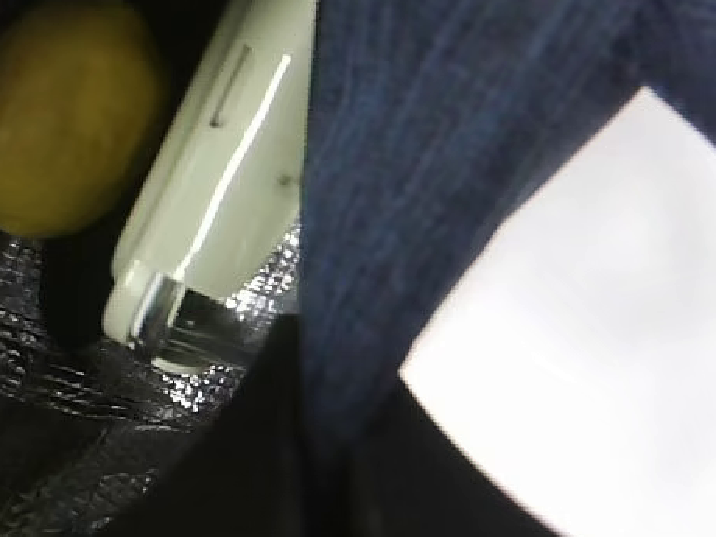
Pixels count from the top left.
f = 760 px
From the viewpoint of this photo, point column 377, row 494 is 7.4 centimeters away.
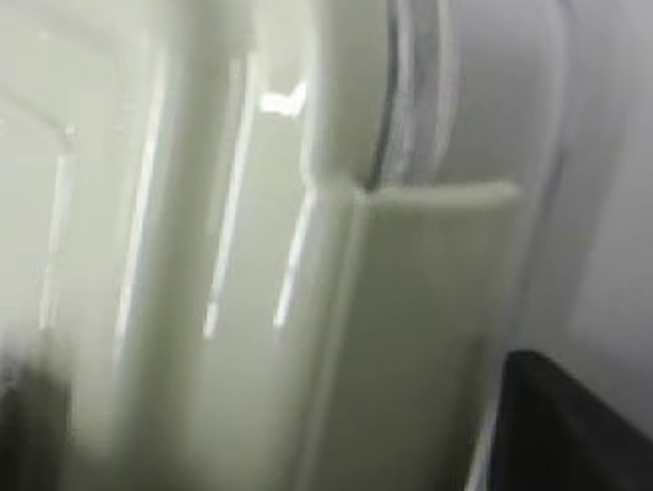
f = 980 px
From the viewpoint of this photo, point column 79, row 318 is 10.2 centimeters away.
